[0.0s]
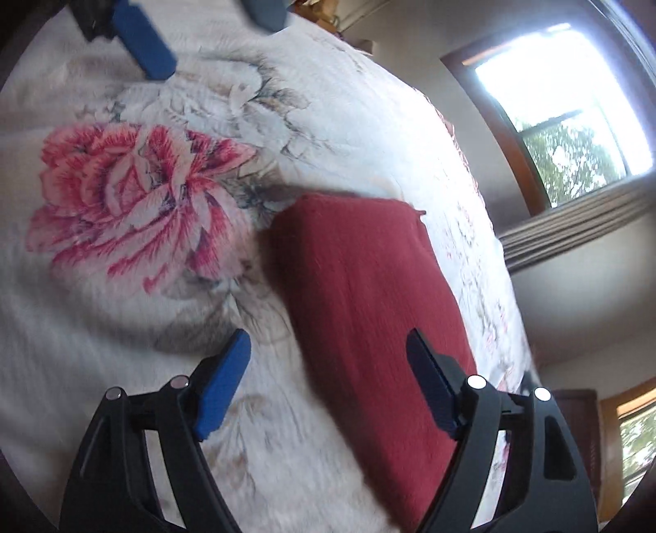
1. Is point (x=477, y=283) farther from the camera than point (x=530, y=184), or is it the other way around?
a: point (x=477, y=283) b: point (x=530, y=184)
b
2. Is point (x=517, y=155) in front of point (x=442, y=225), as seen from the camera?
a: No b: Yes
a
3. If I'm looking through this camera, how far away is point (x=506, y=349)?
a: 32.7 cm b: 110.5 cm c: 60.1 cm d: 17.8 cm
c
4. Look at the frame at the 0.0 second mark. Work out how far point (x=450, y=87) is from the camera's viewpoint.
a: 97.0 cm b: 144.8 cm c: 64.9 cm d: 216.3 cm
b
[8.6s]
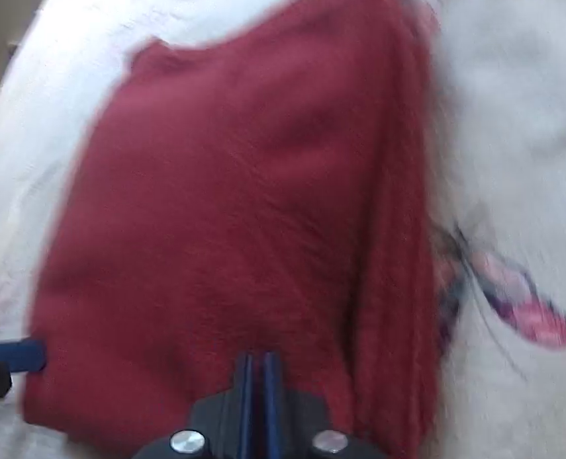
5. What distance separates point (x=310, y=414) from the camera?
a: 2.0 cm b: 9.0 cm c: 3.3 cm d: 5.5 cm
b
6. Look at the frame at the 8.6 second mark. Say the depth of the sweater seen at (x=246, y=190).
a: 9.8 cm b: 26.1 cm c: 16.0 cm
c
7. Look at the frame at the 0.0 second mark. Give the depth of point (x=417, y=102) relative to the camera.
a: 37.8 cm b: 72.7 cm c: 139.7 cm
b
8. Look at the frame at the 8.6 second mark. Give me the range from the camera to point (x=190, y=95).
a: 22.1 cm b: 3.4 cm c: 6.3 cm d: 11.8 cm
a
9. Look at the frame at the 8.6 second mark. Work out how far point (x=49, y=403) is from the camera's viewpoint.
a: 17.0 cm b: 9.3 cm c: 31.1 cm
a
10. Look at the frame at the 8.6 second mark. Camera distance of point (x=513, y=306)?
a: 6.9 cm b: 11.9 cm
b
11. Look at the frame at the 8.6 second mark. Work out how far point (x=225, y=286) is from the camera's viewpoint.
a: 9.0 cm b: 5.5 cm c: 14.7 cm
c
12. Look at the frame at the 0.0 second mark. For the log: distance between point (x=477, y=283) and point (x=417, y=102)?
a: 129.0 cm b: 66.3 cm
b
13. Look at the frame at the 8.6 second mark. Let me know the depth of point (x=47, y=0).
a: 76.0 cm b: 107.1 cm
b
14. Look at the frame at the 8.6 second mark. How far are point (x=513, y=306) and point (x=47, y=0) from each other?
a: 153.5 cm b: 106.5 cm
a
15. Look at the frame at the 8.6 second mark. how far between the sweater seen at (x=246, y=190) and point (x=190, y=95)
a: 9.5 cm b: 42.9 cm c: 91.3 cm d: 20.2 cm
a
